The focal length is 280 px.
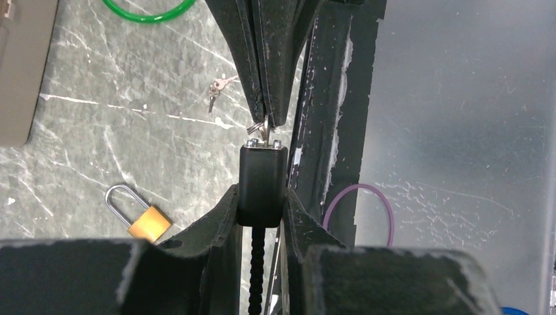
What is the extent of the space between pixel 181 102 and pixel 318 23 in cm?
28.2

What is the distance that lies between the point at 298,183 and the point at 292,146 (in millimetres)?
64

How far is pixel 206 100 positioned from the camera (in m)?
0.487

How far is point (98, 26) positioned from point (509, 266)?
0.840m

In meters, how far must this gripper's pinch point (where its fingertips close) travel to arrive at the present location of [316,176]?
0.348

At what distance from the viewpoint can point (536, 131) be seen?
528mm

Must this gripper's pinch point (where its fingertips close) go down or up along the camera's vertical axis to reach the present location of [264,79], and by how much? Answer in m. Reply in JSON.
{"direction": "up", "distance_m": 0.047}

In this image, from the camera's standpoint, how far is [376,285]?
1.23 inches

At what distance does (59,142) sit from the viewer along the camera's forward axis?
0.464 metres

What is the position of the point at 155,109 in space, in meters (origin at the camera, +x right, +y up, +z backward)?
(-0.208, 0.084, -0.479)

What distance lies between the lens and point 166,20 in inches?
19.32

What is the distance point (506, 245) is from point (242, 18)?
63.1 cm

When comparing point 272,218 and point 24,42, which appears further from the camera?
point 24,42

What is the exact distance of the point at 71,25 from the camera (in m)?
0.478

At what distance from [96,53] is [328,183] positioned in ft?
1.495

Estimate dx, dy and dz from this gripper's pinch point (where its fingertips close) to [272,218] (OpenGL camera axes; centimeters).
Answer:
(0.4, -0.5, 4.1)

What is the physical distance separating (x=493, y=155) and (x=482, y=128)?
5.4 cm

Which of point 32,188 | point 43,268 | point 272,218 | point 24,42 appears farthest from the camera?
point 32,188

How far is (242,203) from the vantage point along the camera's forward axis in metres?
0.109

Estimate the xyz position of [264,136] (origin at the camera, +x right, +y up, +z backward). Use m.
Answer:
(-0.005, 0.009, -0.118)

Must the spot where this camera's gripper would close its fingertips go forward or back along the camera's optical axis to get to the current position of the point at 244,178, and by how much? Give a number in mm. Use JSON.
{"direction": "back", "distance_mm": 41}

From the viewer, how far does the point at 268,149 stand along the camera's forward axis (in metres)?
0.107

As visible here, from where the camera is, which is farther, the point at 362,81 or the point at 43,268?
the point at 362,81

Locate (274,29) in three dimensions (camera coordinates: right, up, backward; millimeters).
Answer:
(-1, 41, -88)

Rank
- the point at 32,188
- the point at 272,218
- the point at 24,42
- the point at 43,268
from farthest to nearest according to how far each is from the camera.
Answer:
1. the point at 32,188
2. the point at 24,42
3. the point at 272,218
4. the point at 43,268

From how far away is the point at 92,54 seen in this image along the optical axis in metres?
0.478

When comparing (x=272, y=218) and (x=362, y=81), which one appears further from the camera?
(x=362, y=81)
